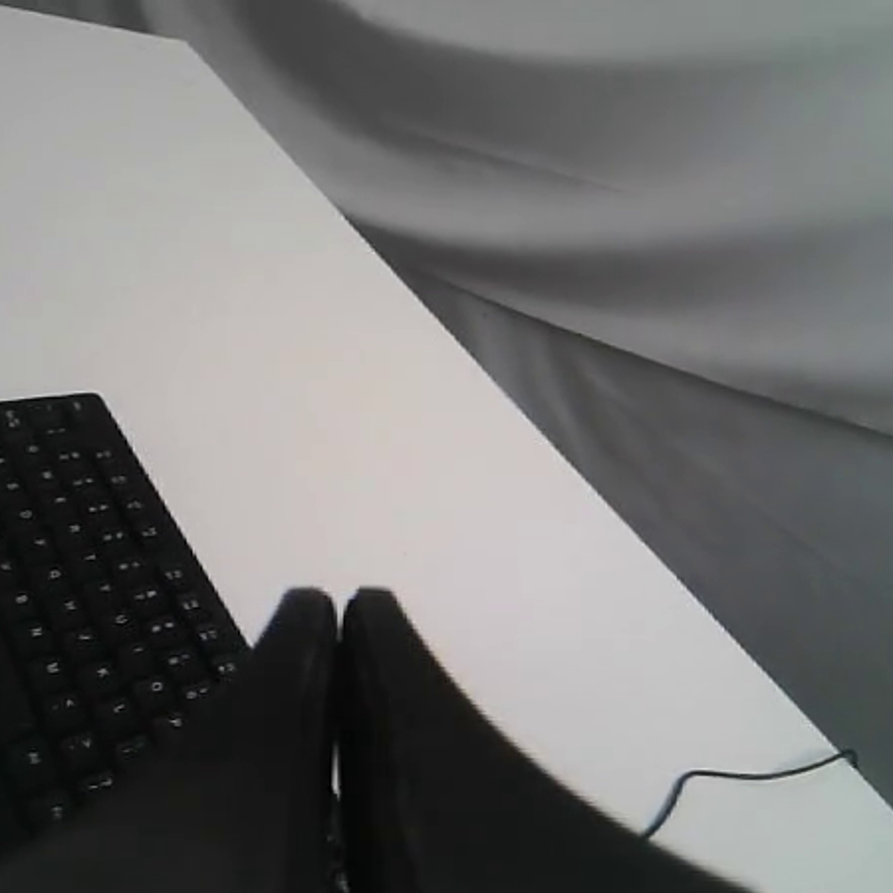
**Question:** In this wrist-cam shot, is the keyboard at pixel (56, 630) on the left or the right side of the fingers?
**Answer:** left

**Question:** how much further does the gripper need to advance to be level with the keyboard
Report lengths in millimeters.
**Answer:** 275

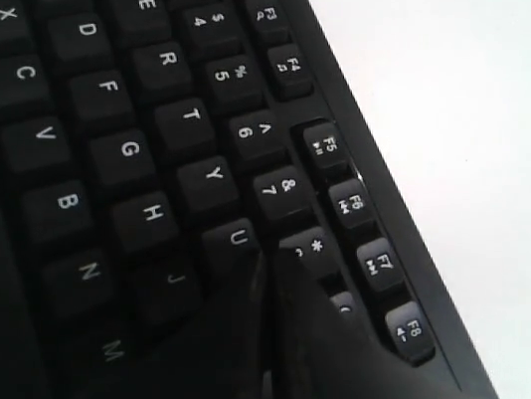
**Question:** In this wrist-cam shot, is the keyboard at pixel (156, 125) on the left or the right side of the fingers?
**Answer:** left

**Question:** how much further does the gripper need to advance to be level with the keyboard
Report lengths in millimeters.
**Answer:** 32

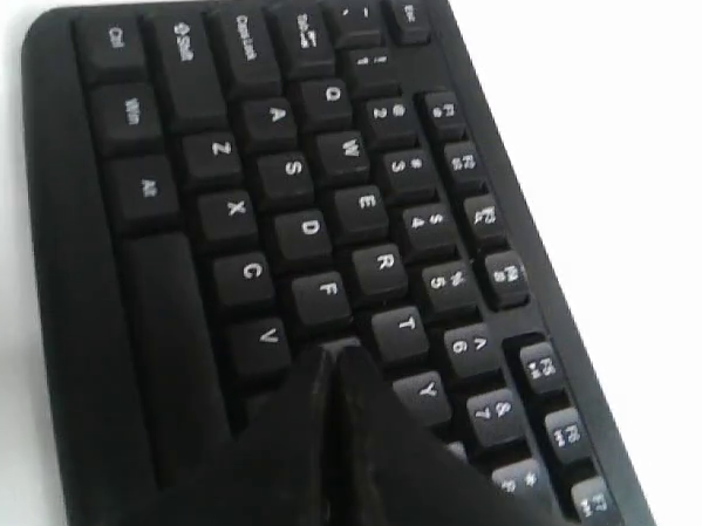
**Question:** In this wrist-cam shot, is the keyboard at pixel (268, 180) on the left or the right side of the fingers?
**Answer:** left

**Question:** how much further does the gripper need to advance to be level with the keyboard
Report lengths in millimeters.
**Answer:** 61

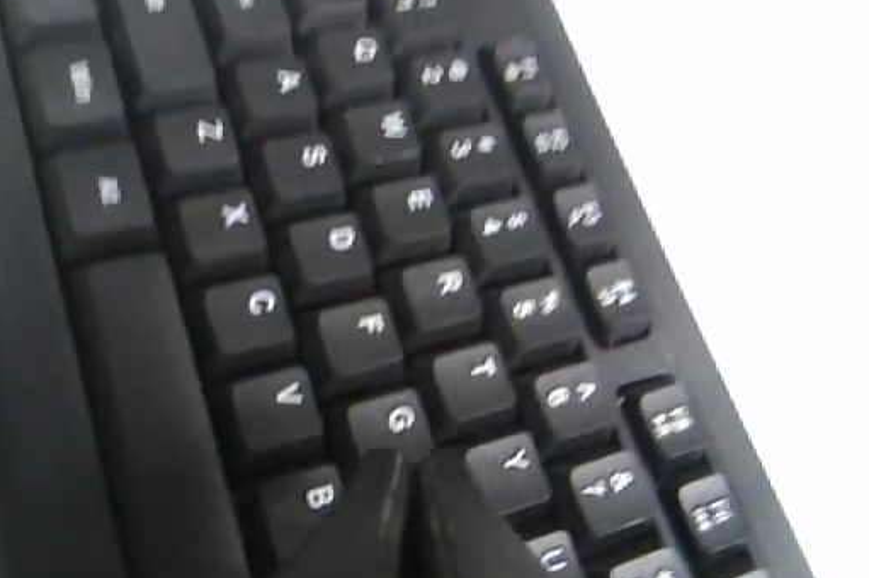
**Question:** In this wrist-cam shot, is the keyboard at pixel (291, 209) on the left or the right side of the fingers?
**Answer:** left

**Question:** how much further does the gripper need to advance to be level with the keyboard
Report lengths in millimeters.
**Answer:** 65

